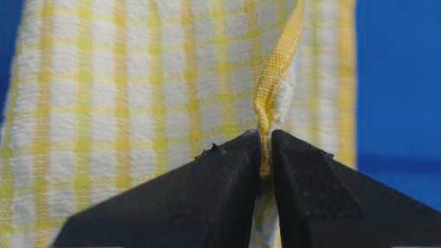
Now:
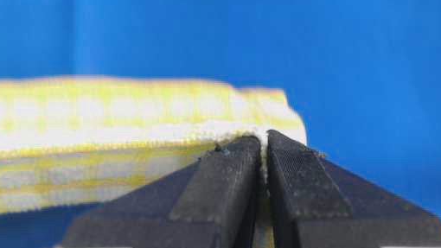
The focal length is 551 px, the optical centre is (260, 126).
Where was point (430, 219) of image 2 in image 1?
on the gripper
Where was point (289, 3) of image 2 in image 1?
out of view
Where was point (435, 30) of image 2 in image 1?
out of view
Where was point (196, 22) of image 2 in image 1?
out of view
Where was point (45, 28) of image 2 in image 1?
out of view
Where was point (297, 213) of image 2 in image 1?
on the gripper
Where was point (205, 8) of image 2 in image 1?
out of view
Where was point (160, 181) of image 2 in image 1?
on the gripper
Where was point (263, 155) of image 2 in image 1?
moved
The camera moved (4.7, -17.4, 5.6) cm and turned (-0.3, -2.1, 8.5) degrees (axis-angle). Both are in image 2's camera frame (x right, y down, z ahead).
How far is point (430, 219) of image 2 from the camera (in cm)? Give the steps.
Match in image 1: it moves with the camera, so can't triangulate
Depth: about 9.2 cm
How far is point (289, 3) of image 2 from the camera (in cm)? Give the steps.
Match in image 1: out of view, so can't triangulate
Depth: about 28.1 cm
